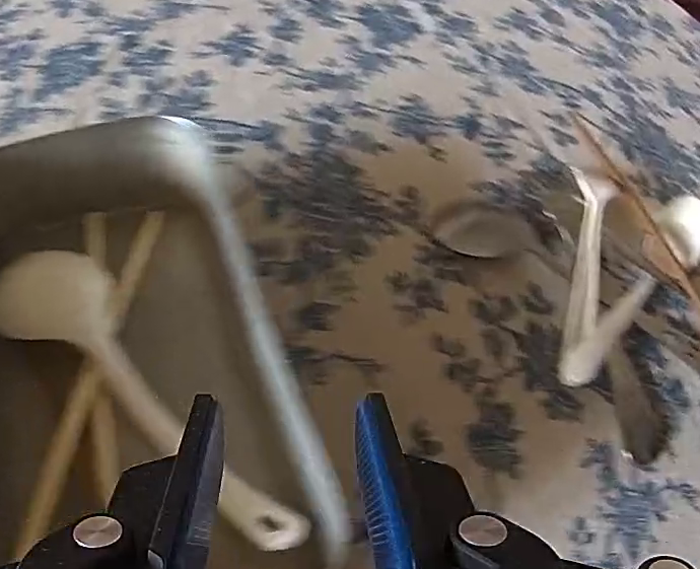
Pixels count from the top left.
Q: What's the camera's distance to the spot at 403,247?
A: 29.7 cm.
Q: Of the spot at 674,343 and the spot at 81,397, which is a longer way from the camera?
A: The spot at 674,343.
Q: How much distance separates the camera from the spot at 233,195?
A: 30.7 cm.
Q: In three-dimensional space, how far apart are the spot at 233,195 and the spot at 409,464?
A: 23.2 cm.
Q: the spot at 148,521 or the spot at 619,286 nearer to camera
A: The spot at 148,521.
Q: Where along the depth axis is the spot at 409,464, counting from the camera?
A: 9.8 cm.
